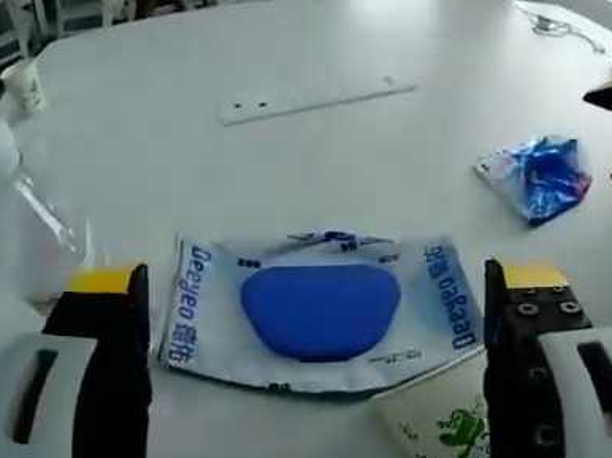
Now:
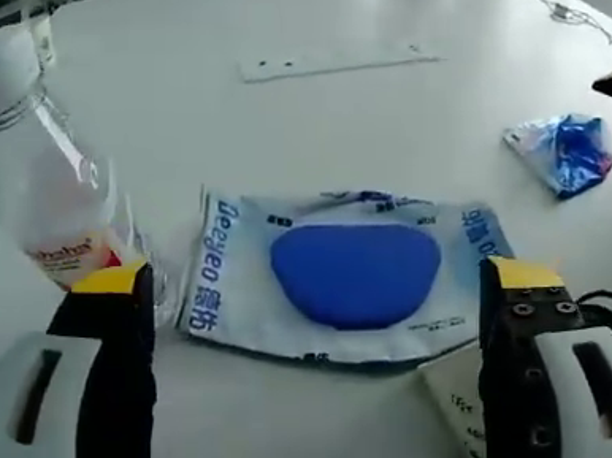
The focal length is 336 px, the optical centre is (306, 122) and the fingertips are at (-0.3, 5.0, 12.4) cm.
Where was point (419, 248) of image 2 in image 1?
[380, 285]
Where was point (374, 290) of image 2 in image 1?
[336, 326]
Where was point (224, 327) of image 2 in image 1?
[199, 359]
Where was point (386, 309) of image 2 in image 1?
[347, 343]
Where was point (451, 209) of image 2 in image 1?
[413, 246]
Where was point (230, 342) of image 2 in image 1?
[205, 373]
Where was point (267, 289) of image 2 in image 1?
[237, 326]
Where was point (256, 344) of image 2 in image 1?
[227, 375]
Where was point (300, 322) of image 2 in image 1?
[267, 355]
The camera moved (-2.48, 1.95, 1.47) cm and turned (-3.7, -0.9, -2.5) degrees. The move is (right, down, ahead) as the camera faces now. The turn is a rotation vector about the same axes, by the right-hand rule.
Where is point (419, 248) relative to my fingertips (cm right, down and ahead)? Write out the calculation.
Match in image 1: (380, 285)
Lens distortion: too large to triangulate
Depth ≈ 20.6 cm
Right of the camera ≈ 7.6 cm
Down from the camera ≈ 8.4 cm
Offset = (right, down, depth) - fingertips = (7.6, 8.4, 20.6) - (-0.3, 5.0, 12.4) = (7.9, 3.4, 8.2) cm
Between the fingers? no
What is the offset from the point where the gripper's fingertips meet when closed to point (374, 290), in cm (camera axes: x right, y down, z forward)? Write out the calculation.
Match in image 1: (336, 326)
Lens distortion: too large to triangulate
Depth ≈ 18.0 cm
Right of the camera ≈ 4.1 cm
Down from the camera ≈ 10.0 cm
Offset = (right, down, depth) - fingertips = (4.1, 10.0, 18.0) - (-0.3, 5.0, 12.4) = (4.4, 5.0, 5.6) cm
Between the fingers? no
